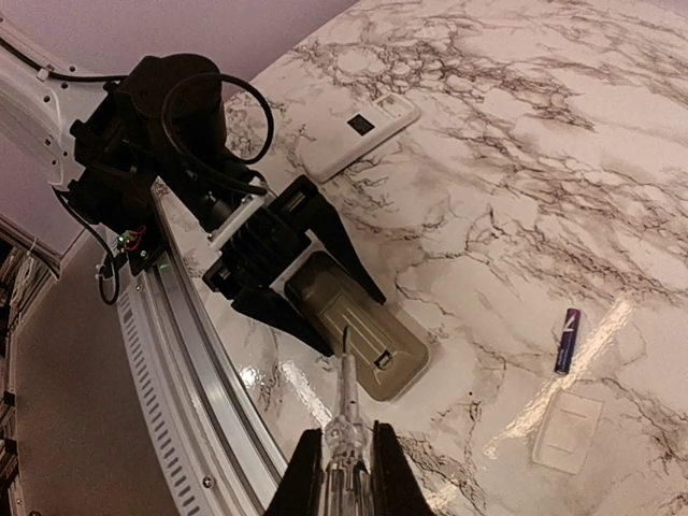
Q1. The spot at (574, 137) — depth, in m?
A1. around 0.276 m

Q2. The spot at (649, 248) to the spot at (574, 137), how far, in m?
A2. around 0.125 m

Q3. Tell me how far into the scene the spot at (137, 393) sits, measured from the camera. Report lengths in m.
A3. around 0.351 m

Q4. Which one is more distant from the lens: the spot at (334, 268) or the spot at (190, 257)?
A4. the spot at (190, 257)

Q5. At what distance from the camera does the spot at (467, 40) appear, in m?
A5. around 0.411 m

Q6. Give me the direct distance from the spot at (334, 268) to the spot at (137, 393). Report lengths in m.
A6. around 0.272 m

Q7. How far off is the spot at (649, 248) from whoever took this picture, in m?
A7. around 0.204 m

Q8. Give me the depth of the spot at (357, 98). Report lengths in m.
A8. around 0.437 m

